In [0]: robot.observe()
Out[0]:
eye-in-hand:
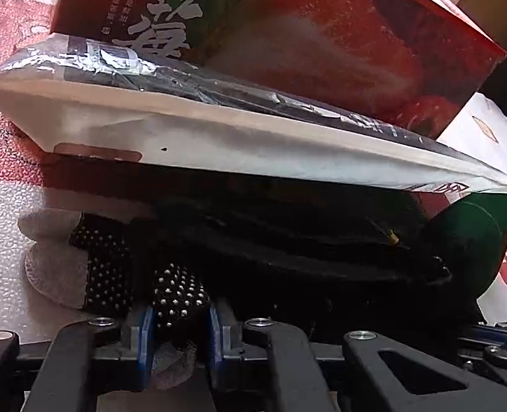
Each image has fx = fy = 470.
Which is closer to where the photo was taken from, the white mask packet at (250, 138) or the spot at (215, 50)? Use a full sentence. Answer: Looking at the white mask packet at (250, 138) and the spot at (215, 50), what sits nearer the lens is the white mask packet at (250, 138).
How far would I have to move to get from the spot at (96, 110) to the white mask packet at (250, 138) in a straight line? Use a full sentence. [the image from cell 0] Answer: In the real scene, the spot at (96, 110) and the white mask packet at (250, 138) are separated by 48 millimetres, point to point.
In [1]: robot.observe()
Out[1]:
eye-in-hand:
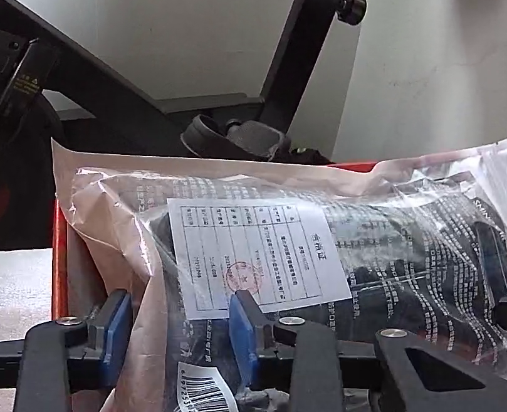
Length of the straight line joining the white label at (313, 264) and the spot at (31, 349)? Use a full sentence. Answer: Between the white label at (313, 264) and the spot at (31, 349), the distance is 128 millimetres.
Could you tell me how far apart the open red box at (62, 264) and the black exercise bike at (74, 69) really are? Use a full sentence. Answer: Going straight from the open red box at (62, 264) to the black exercise bike at (74, 69) covers 532 millimetres.
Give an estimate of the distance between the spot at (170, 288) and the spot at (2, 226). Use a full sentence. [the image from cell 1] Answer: The distance from the spot at (170, 288) to the spot at (2, 226) is 692 millimetres.
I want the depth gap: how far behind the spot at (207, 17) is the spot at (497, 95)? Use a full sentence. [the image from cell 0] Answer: The distance from the camera to the spot at (497, 95) exceeds that to the spot at (207, 17) by 609 millimetres.
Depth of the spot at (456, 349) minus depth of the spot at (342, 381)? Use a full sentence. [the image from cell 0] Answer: The camera's distance to the spot at (456, 349) is greater than its distance to the spot at (342, 381) by 91 millimetres.
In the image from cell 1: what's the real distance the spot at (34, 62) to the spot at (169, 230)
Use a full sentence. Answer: The distance from the spot at (34, 62) to the spot at (169, 230) is 525 millimetres.
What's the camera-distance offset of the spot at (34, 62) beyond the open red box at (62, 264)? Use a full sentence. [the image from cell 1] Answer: Relative to the open red box at (62, 264), the spot at (34, 62) is further back by 401 millimetres.
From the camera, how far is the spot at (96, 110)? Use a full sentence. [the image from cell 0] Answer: Looking through the camera, the spot at (96, 110) is about 125 millimetres away.
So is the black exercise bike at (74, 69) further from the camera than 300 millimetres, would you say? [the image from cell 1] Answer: Yep.
